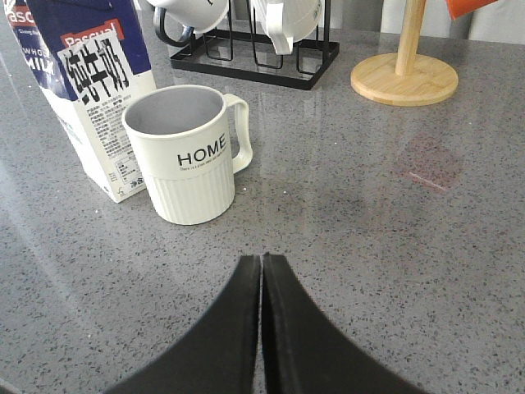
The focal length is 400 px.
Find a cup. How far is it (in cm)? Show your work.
Location: (177, 125)
Edge pixels: (175, 86), (222, 213)
Span in pixels = sqrt((222 - 175)^2 + (213 - 86)^2) = 135 px
Actual span: about 12.0 cm
Depth = focal length * actual span / span in pixels = 400 * 12.0 / 135 = 35.6 cm
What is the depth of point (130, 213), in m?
0.374
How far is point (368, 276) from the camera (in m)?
0.303
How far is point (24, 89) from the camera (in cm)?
56.4
